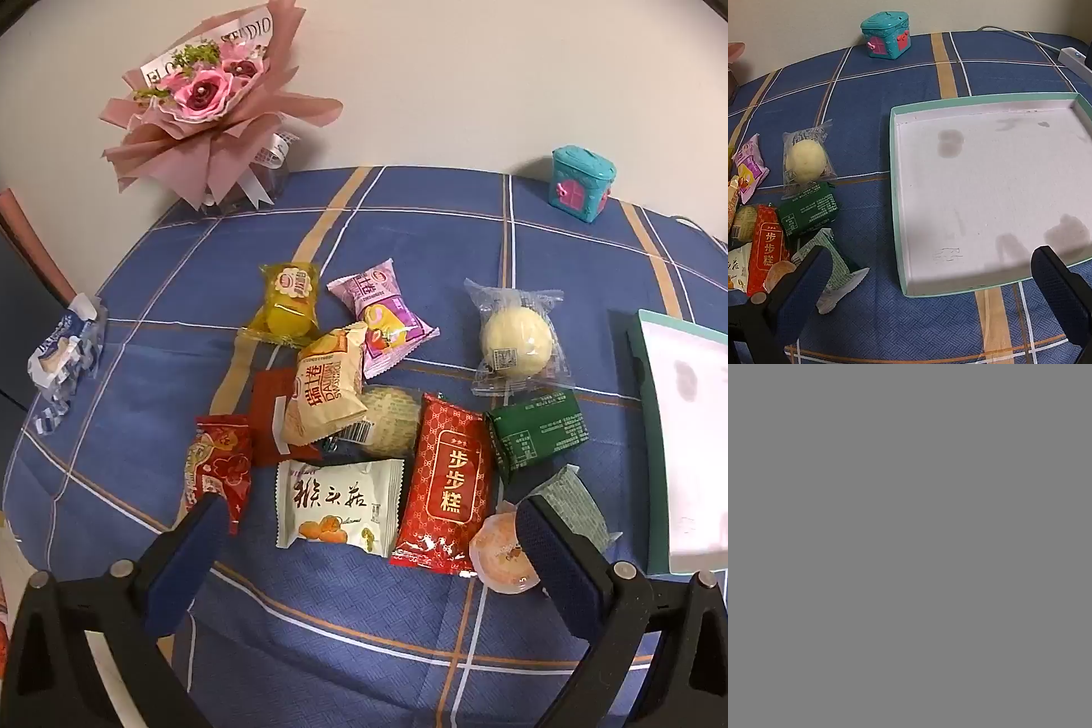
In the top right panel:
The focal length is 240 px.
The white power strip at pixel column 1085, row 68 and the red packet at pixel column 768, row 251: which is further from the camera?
white power strip
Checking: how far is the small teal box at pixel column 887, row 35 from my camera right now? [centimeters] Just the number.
38
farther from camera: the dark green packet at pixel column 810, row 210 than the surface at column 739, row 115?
No
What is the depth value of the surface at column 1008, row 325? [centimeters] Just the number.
17
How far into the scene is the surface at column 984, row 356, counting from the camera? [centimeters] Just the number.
16
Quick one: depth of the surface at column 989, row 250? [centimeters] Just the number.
22
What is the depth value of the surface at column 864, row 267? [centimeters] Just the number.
23
